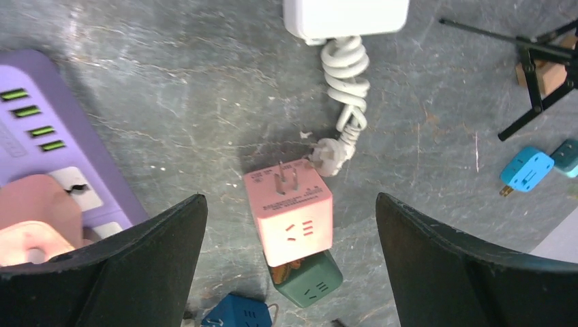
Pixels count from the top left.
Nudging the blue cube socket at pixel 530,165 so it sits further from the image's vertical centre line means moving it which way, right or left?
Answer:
right
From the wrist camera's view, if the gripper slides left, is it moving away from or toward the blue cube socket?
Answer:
away from
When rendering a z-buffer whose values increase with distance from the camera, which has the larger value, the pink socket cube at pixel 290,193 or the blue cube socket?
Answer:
the blue cube socket
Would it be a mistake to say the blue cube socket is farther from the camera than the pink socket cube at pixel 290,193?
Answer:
no
